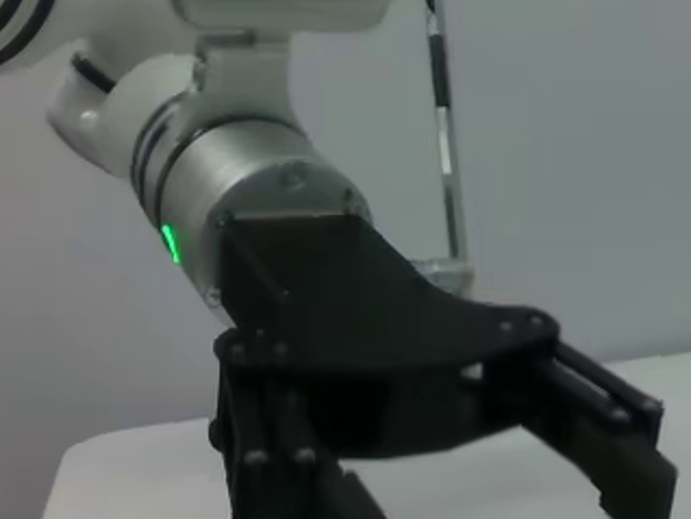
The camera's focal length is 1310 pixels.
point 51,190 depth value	80.4 cm.
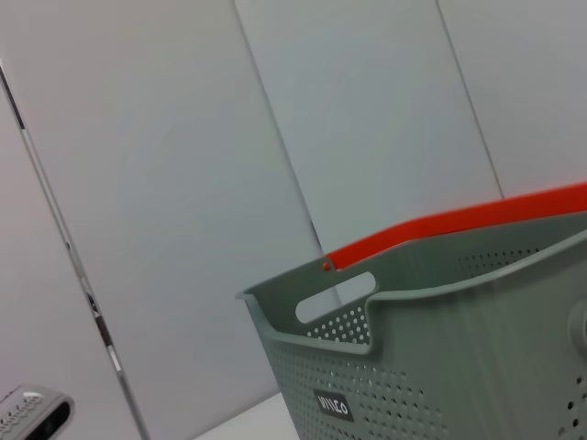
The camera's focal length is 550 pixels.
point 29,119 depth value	77.4 cm.
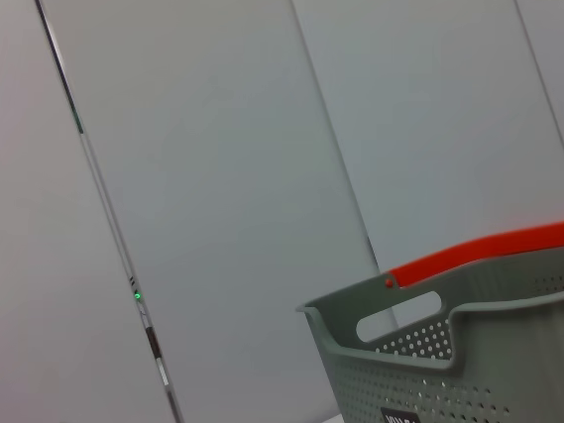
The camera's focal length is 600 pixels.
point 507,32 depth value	62.3 cm.
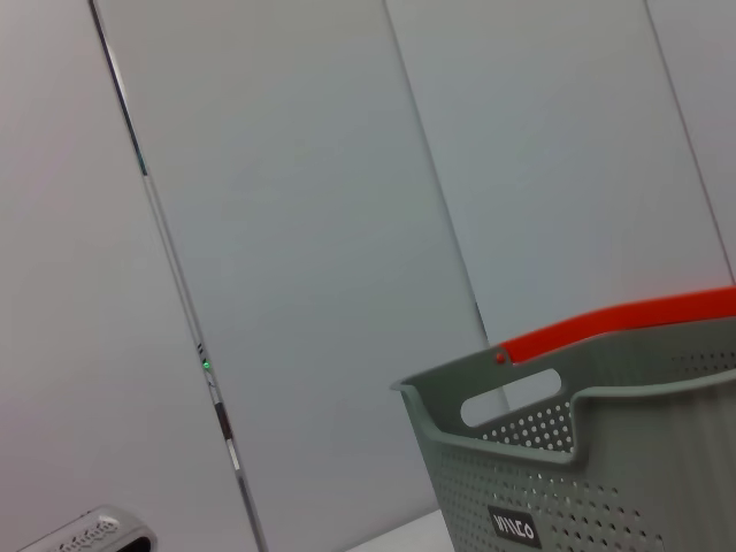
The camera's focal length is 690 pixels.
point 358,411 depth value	87.3 cm.
